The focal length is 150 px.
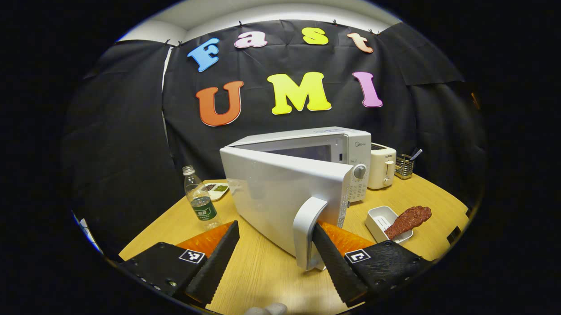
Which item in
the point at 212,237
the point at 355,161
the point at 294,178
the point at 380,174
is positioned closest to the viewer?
the point at 212,237

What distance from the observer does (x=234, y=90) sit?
709 mm

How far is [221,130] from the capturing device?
0.746 m

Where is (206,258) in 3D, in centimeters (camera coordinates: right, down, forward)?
(-4.8, 7.5, 6.2)

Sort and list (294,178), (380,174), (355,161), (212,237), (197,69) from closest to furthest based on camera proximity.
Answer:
(212,237) < (294,178) < (355,161) < (380,174) < (197,69)

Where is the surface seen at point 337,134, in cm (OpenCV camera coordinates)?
(14.5, -6.6, 34.2)

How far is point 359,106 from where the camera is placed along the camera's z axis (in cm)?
72.0

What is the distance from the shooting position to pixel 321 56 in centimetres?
66.5

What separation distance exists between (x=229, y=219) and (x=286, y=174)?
0.324m

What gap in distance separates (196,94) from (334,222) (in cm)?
94.2

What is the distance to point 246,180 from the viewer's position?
25.6cm

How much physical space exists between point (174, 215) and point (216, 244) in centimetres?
46.8

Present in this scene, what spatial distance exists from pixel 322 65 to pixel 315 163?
0.872m

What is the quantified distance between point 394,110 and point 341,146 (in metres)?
0.738

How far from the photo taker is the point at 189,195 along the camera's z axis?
283mm

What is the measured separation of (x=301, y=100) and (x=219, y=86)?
0.490 m

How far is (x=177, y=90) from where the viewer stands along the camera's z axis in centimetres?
64.5

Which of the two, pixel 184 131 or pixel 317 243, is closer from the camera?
pixel 317 243

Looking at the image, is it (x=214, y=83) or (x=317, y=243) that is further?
(x=214, y=83)

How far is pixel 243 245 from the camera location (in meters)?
0.269

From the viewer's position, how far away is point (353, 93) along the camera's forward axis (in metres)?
0.707

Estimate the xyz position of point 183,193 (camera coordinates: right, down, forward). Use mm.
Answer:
(-628, 260, 753)

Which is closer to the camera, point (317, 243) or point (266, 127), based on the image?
point (317, 243)
